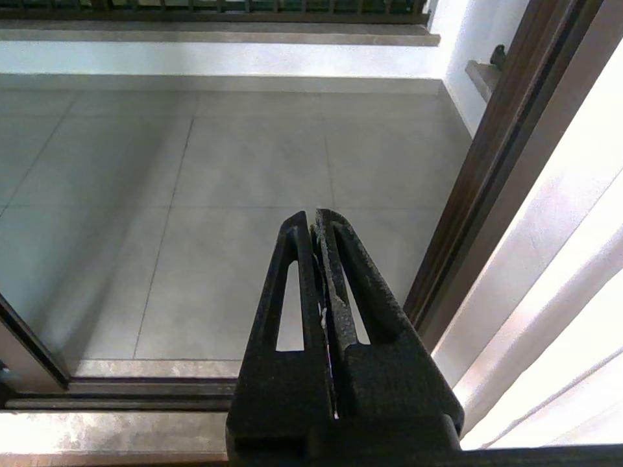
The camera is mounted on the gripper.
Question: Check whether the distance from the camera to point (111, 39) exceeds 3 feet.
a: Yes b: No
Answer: a: Yes

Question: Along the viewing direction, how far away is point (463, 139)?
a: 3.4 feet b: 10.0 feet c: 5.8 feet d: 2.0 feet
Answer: c: 5.8 feet

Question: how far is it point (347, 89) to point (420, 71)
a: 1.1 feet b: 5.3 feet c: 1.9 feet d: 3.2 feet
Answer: a: 1.1 feet

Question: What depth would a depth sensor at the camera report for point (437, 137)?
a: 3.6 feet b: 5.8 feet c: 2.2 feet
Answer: b: 5.8 feet

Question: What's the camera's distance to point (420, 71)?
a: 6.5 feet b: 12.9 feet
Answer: a: 6.5 feet

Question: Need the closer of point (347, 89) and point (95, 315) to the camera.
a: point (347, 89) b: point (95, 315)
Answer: b: point (95, 315)

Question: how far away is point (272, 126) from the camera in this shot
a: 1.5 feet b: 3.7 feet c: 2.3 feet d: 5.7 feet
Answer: d: 5.7 feet

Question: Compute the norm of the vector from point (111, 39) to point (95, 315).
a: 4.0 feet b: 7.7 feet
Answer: a: 4.0 feet

